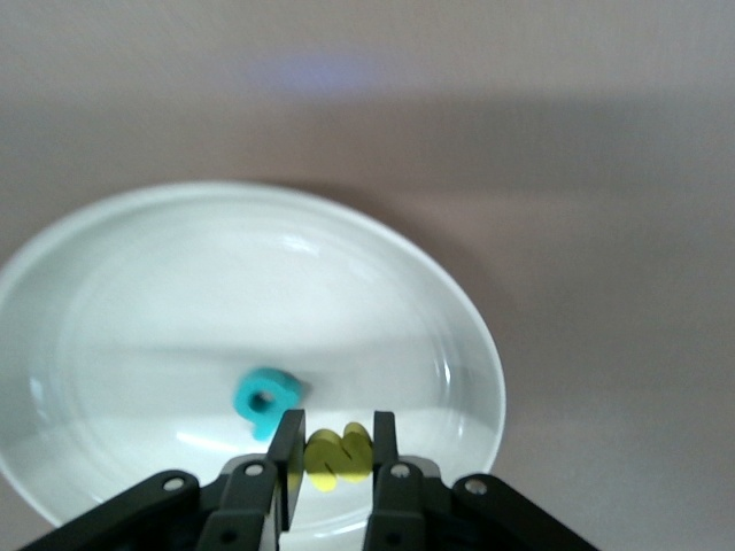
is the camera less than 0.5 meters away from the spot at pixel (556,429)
Yes.
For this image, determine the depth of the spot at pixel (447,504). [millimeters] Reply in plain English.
The depth of the spot at pixel (447,504) is 111 millimeters.
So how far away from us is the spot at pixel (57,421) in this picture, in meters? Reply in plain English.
Along the camera's viewing axis, the spot at pixel (57,421) is 0.184 meters out.
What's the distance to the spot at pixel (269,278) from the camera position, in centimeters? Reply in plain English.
The spot at pixel (269,278) appears at a camera distance of 16.7 centimeters.
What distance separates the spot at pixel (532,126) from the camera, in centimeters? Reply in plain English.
The depth of the spot at pixel (532,126) is 15.5 centimeters.
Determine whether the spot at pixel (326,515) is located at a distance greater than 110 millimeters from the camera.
Yes.
